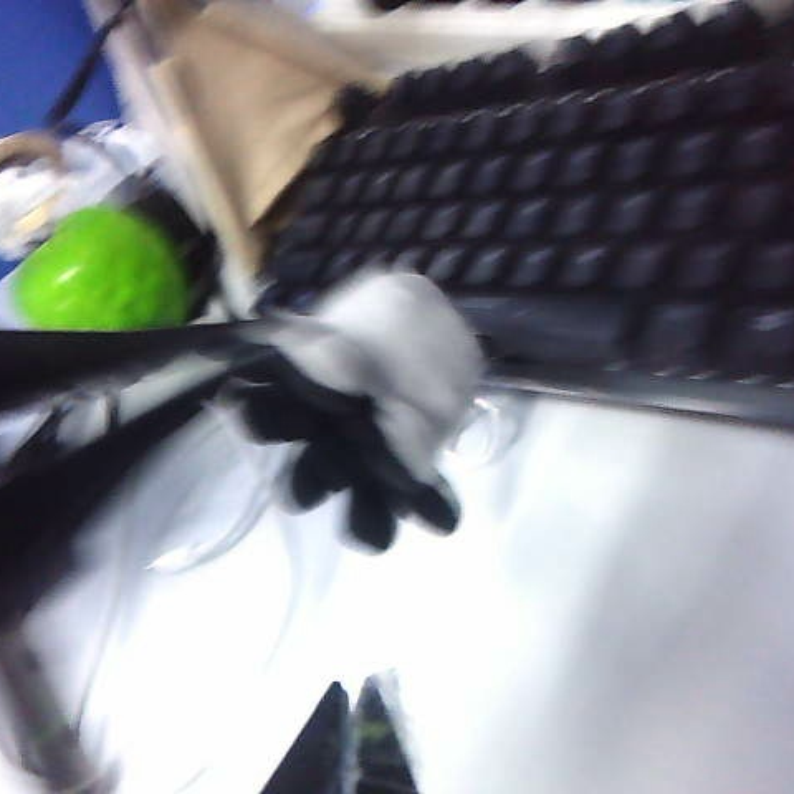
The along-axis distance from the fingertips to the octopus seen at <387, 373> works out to 9.5 cm.
